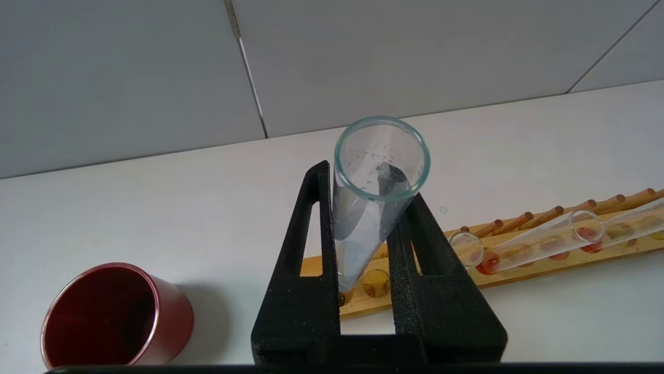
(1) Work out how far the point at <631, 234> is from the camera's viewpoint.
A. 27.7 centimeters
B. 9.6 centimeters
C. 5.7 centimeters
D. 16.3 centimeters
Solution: A. 27.7 centimeters
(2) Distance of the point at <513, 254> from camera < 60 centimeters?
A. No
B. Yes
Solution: B. Yes
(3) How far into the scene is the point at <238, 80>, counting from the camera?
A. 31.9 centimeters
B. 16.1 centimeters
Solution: A. 31.9 centimeters
